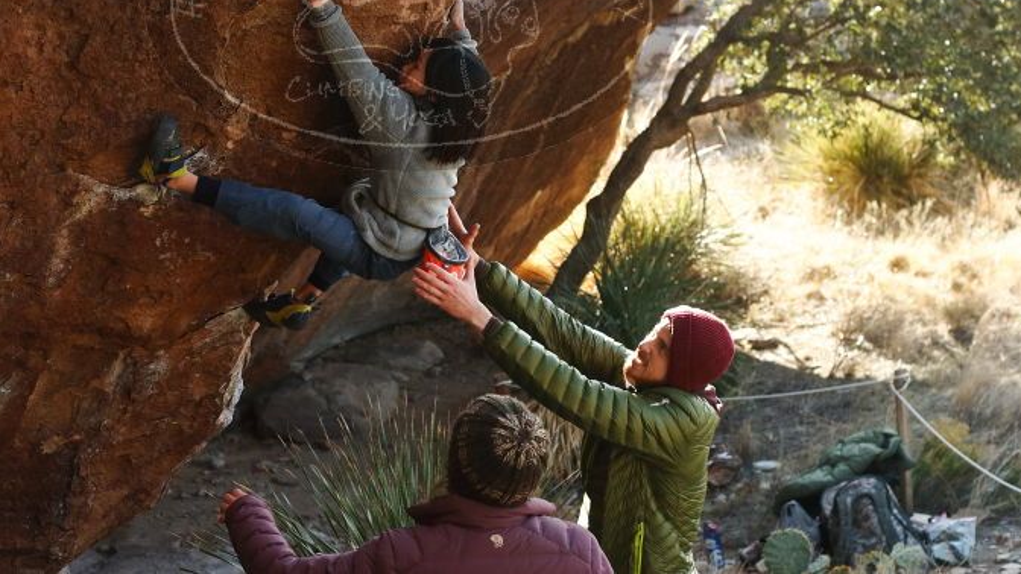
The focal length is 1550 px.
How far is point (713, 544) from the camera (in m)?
7.527
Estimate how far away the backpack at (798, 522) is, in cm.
766.8
